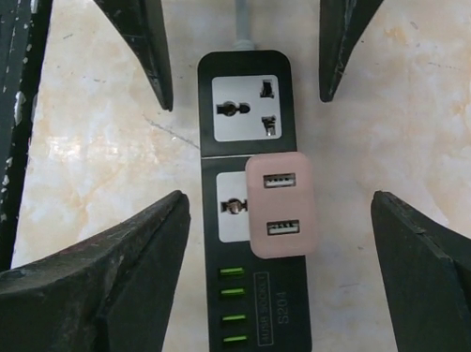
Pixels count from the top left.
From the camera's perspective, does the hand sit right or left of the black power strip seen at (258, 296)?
right
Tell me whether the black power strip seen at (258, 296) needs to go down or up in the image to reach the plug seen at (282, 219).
up
